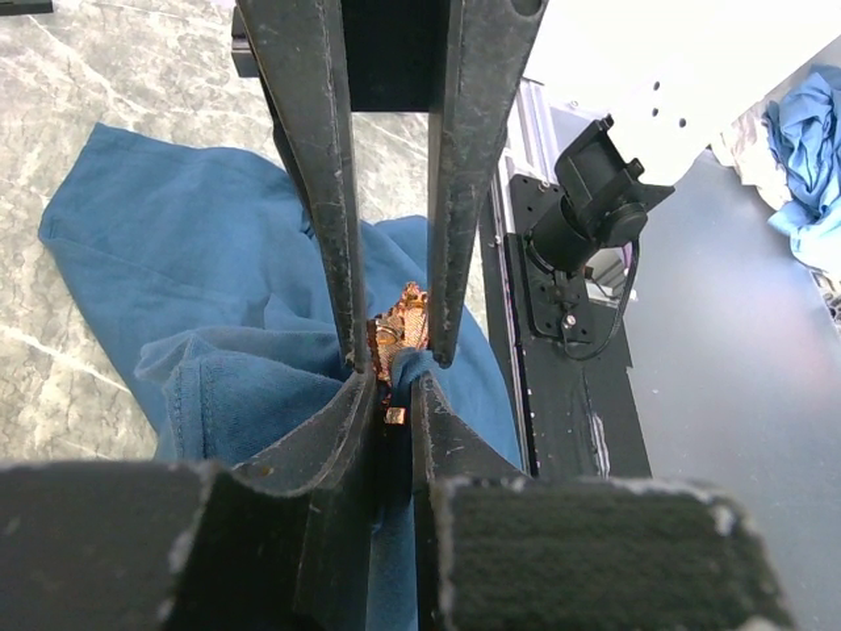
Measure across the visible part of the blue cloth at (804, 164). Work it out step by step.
True size ~ 25.2 cm
Opposite edges: (804, 82), (804, 263)
Apparent size = 263 - 82 = 181 px
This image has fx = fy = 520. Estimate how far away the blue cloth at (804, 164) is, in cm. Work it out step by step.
Distance from the camera = focal length * true size / apparent size = 520 * 25.2 / 181 = 72.4 cm
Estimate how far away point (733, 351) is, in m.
0.571
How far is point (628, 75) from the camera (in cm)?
67.8
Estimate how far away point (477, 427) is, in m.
0.404
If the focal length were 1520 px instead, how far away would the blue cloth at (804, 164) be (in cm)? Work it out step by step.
Distance from the camera = focal length * true size / apparent size = 1520 * 25.2 / 181 = 211.6 cm
